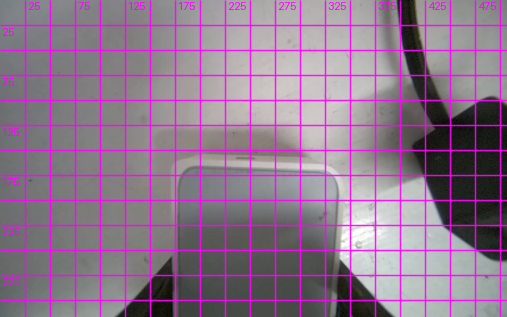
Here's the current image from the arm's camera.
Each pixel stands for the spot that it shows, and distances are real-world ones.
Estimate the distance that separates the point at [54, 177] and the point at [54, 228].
0.027 metres

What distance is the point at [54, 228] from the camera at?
0.102 metres

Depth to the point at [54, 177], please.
0.101 metres

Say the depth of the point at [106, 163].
0.100 metres

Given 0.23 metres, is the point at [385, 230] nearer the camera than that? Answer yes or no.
Yes

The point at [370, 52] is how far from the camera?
0.095 metres

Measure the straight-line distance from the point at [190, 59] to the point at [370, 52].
0.097 metres

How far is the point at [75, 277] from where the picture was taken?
0.102 metres

